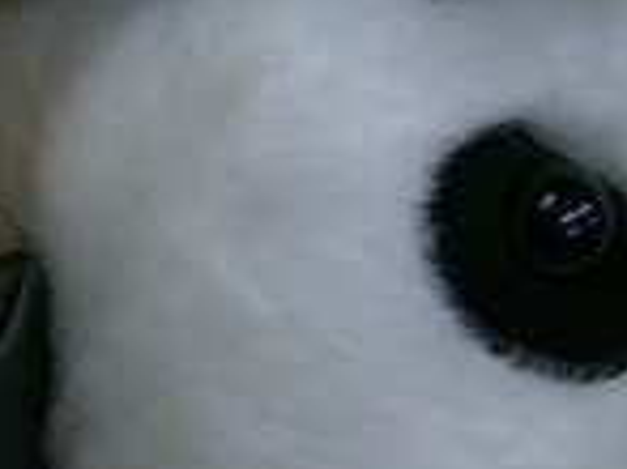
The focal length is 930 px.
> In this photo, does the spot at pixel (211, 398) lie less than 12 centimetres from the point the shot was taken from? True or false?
True.
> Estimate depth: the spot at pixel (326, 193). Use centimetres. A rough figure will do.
Depth: 8 centimetres.
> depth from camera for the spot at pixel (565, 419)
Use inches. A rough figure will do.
3 inches, roughly.
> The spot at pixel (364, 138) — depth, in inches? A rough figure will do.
It's about 3 inches away.
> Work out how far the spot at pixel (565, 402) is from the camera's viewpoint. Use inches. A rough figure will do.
I'd say 3 inches.
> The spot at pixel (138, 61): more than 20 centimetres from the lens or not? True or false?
False.
